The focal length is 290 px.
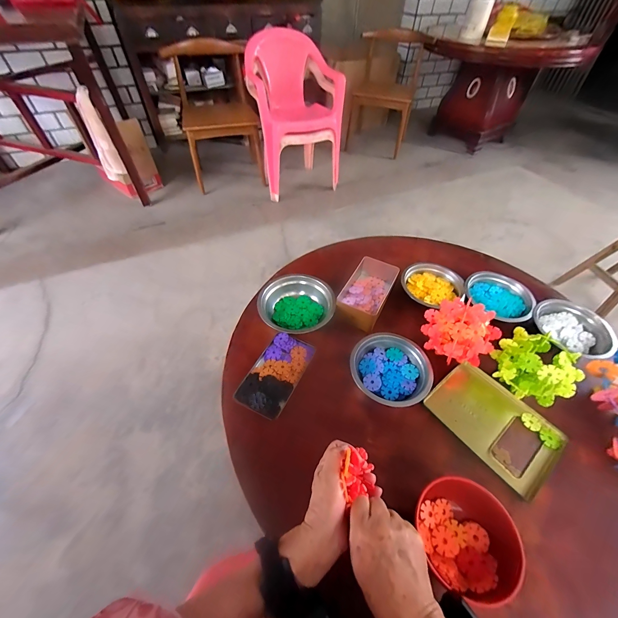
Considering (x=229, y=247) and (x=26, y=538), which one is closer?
(x=26, y=538)

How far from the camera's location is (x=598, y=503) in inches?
16.58

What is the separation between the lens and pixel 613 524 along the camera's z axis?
15.92 inches

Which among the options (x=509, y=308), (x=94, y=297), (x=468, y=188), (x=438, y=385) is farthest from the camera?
(x=468, y=188)

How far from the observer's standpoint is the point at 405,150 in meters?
2.113

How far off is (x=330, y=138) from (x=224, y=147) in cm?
88.2

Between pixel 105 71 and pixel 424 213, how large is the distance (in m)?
2.109

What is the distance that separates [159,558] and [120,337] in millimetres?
772

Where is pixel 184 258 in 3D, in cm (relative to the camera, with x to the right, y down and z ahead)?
(-63.1, -25.3, 144.0)

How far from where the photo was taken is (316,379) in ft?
1.763

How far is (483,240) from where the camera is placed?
154.0 cm

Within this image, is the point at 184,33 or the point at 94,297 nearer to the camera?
the point at 94,297

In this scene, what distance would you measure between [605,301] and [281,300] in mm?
1403

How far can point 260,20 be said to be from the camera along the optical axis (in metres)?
1.761

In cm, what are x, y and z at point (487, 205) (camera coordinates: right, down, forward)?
(108.1, -62.6, 172.7)

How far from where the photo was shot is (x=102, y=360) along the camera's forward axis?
3.597ft

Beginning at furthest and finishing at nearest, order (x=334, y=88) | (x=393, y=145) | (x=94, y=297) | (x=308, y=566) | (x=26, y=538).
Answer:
(x=393, y=145)
(x=334, y=88)
(x=94, y=297)
(x=26, y=538)
(x=308, y=566)

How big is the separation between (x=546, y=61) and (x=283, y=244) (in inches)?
72.76

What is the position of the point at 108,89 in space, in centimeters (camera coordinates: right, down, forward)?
(-123.8, -135.5, 176.4)

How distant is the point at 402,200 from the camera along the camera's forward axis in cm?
184.3

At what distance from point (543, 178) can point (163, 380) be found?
253.5 centimetres

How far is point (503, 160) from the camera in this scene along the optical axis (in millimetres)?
2080

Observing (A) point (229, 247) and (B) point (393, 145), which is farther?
(B) point (393, 145)
